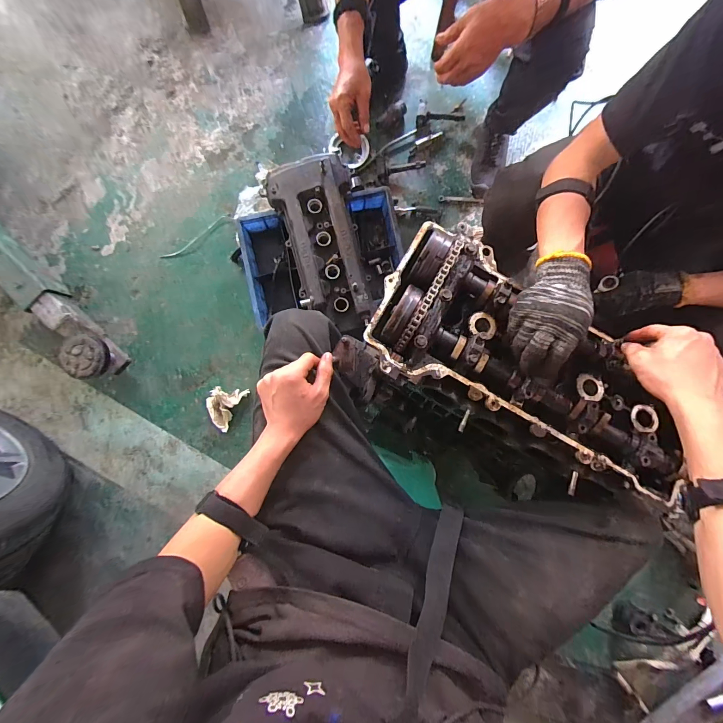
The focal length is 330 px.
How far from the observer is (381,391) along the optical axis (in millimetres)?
566

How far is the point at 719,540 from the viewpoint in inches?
10.53

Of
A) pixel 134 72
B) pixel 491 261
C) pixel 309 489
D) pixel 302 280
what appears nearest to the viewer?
pixel 309 489

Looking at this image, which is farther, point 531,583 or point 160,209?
point 160,209

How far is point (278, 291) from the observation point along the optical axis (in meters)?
0.913

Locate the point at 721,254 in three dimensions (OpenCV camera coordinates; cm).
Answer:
(67.2, -19.9, 61.2)

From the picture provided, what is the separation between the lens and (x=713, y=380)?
13.26 inches

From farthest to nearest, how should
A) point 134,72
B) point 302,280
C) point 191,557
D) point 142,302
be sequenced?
point 134,72 > point 142,302 > point 302,280 > point 191,557

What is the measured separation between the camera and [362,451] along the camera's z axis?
1.466 ft

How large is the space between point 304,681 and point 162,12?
5.642 feet

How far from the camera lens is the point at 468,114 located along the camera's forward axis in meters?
1.005

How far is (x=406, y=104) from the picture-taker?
984 mm

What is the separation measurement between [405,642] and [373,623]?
0.119 feet

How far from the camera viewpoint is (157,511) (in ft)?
3.252

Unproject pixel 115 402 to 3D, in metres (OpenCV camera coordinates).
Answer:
(-0.719, 0.121, 0.960)

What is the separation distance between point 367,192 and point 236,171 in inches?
16.88

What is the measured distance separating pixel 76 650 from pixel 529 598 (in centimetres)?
46.7

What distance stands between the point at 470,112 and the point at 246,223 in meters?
0.765

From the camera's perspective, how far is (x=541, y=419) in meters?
0.447

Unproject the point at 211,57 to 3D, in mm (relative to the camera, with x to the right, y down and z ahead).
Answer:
(-481, -973, 1049)

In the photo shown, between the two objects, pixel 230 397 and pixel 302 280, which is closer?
pixel 302 280

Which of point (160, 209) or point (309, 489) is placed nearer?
point (309, 489)

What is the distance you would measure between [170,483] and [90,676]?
0.863 metres
